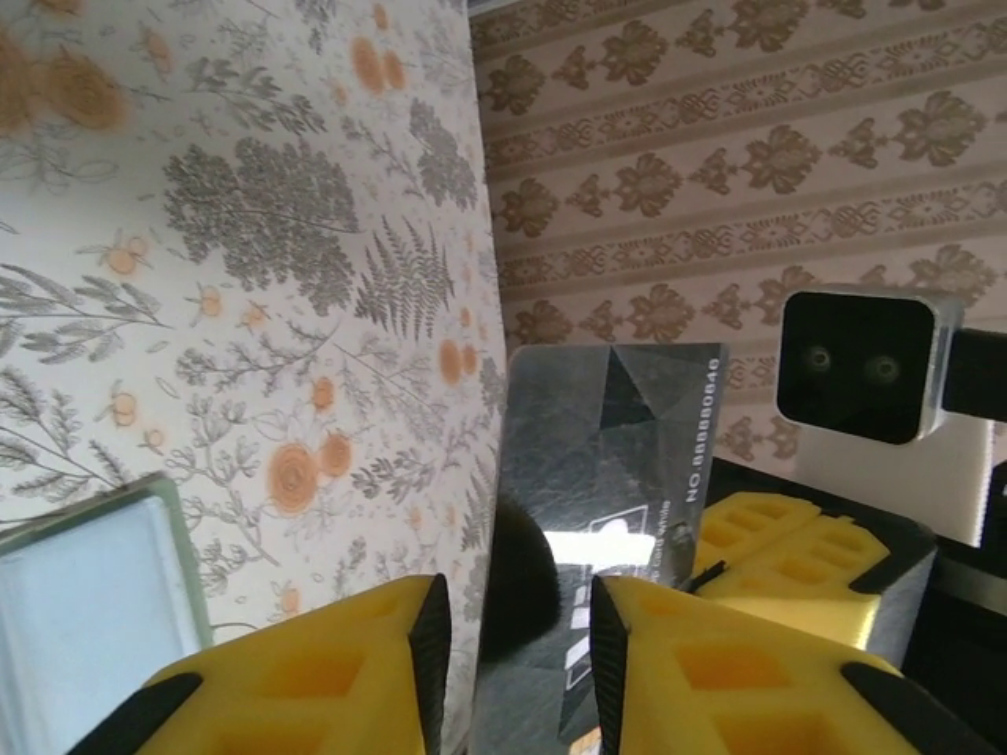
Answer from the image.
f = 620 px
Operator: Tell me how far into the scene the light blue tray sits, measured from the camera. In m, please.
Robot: 0.228 m
